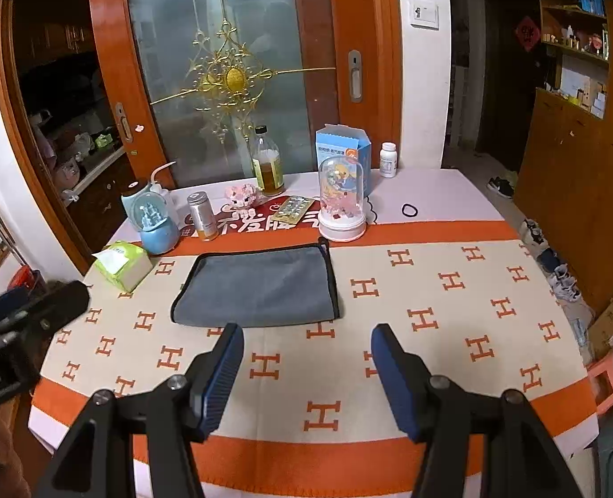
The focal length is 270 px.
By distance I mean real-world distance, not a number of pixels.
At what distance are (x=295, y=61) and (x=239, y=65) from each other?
0.535ft

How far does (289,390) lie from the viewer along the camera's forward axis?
35.1cm

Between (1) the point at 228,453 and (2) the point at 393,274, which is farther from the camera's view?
(2) the point at 393,274

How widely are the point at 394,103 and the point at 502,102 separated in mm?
2504

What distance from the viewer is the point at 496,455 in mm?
51

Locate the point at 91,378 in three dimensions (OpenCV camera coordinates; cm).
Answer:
(-41.8, 24.6, 35.7)

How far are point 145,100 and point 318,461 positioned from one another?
1.010 metres

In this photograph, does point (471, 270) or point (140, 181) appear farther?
point (140, 181)

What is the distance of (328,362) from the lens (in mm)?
381

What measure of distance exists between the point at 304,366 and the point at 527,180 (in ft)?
7.473

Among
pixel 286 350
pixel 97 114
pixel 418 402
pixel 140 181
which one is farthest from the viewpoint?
pixel 97 114

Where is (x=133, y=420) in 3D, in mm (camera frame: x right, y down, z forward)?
(-59, 58, 65)

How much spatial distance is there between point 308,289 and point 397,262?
188mm

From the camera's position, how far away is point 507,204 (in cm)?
186.6

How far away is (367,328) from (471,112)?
132.44 inches

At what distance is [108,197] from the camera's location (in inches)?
56.26

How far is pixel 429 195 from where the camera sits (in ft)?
2.269

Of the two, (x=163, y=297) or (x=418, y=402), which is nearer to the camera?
(x=418, y=402)

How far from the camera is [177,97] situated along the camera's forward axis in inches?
27.80

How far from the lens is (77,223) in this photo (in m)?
1.133

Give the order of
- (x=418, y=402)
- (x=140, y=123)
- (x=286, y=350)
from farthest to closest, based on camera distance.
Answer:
1. (x=140, y=123)
2. (x=286, y=350)
3. (x=418, y=402)

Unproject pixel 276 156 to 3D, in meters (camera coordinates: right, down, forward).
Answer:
(-0.079, -0.248, 0.694)

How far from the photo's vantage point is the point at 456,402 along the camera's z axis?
0.226ft
